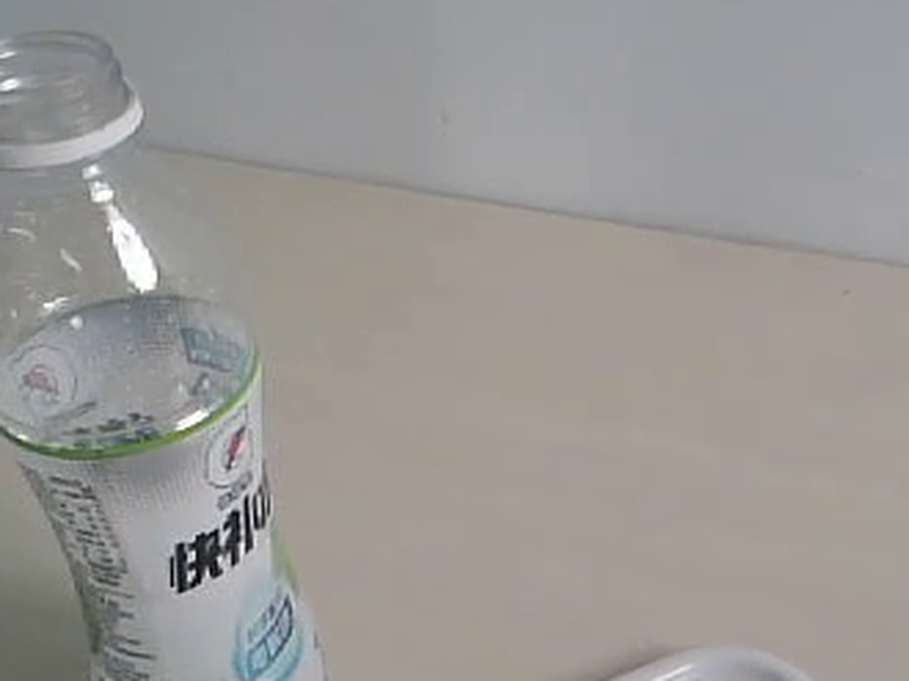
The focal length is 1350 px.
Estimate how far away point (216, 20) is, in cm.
69.4
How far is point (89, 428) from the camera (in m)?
0.327
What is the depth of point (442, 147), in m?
0.686
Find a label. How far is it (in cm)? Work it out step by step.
Position in the image: (199, 618)
Edge pixels: (88, 628), (291, 567)
Size in the image = √((291 - 88)² + (628 - 567)²) = 212 px
Real size ≈ 5.8 cm
Depth = focal length · real size / size in the image = 1350 · 5.8 / 212 = 36.9 cm
